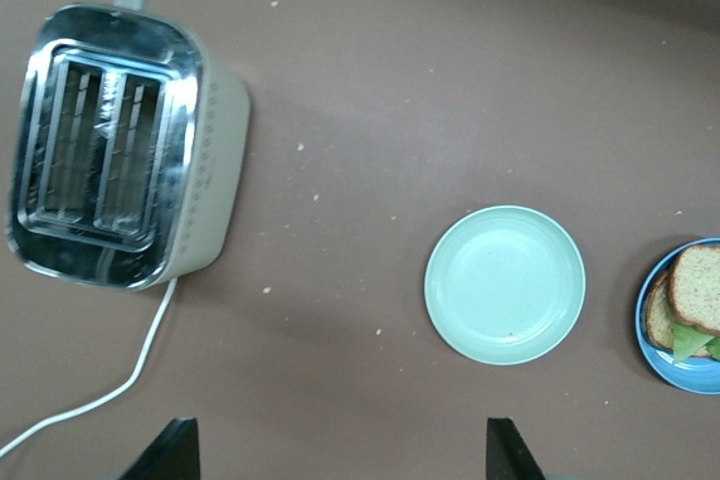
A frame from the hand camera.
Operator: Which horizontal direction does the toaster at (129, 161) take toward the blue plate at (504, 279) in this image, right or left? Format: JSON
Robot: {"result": "right"}
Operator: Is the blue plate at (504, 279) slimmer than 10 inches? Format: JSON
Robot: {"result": true}
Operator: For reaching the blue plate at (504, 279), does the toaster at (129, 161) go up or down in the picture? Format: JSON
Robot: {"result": "down"}
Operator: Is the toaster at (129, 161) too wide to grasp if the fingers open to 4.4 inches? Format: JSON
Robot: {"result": true}
